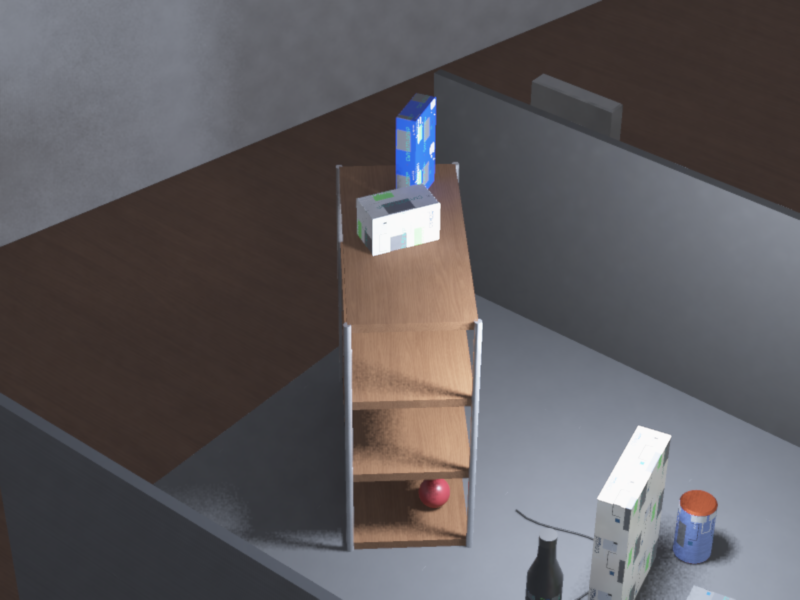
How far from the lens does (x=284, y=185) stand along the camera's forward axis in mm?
5788

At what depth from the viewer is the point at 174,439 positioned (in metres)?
4.813

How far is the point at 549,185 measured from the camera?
352.9 cm

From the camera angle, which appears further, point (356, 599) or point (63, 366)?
point (63, 366)

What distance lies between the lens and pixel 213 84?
5.754m

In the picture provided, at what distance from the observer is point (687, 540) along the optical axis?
315.7 cm

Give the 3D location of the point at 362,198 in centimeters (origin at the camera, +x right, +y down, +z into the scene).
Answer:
(-6.3, -17.1, 307.0)

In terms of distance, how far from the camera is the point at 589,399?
3.545m

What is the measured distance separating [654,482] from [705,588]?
0.261 metres

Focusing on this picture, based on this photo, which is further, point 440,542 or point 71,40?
point 71,40

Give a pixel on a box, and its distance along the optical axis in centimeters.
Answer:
(629, 518), 290.3 centimeters

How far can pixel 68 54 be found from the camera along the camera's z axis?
533.2 centimetres

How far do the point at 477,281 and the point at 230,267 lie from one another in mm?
1770

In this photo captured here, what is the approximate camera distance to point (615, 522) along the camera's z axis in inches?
115.01

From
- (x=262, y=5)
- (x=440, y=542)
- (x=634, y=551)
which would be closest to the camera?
(x=634, y=551)

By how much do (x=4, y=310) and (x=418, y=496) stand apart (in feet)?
7.568

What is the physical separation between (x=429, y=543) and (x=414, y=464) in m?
0.173

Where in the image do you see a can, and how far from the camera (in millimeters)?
[695, 526], 3131 millimeters

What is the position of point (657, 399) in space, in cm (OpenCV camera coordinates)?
(50.1, 19.4, 354.6)
